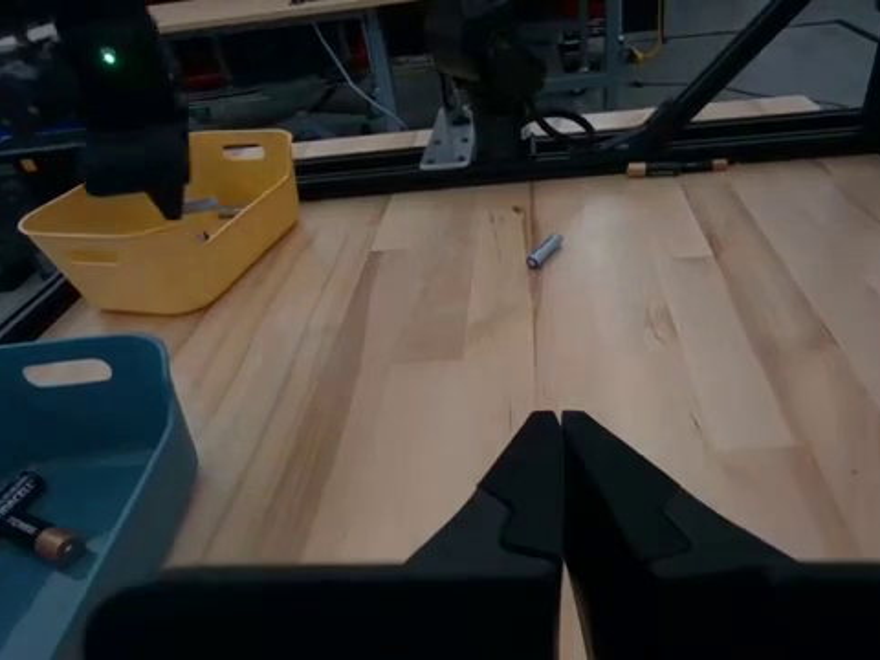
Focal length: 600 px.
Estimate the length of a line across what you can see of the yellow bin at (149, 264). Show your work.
Actual size ~ 19.6 cm
Opposite edges: (70, 280), (294, 174)
Apparent size = sqrt((294 - 70)**2 + (280 - 174)**2) = 248 px
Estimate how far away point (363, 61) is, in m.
2.880
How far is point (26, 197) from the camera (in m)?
2.095
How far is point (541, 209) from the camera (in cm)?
53.5
